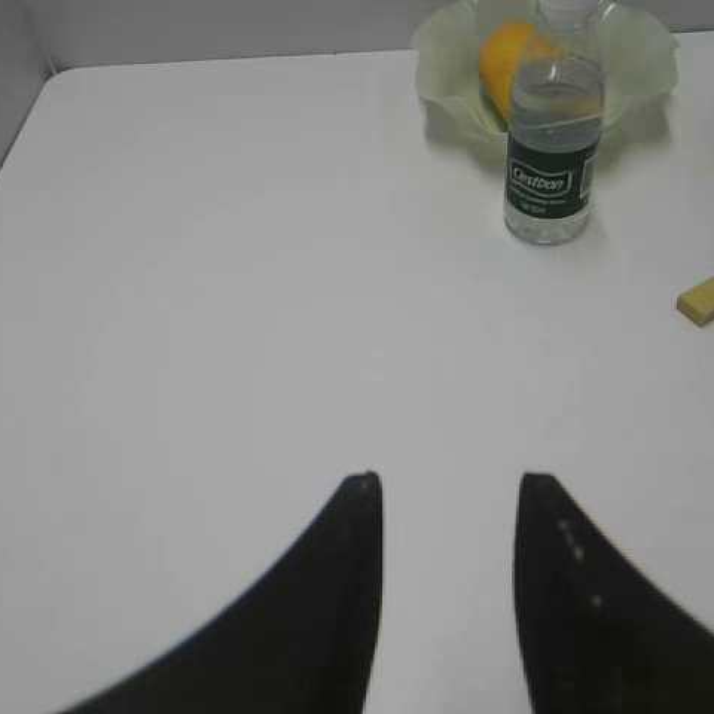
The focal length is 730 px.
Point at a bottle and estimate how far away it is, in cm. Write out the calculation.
Pixel: (558, 81)
Edges: (511, 118), (602, 125)
Apparent size = sqrt((602 - 511)**2 + (125 - 118)**2) = 91 px
True size ~ 5.5 cm
Depth = focal length * true size / apparent size = 730 * 5.5 / 91 = 44.1 cm
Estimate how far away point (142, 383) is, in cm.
43.4
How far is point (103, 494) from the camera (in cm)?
38.5
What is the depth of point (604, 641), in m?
0.073
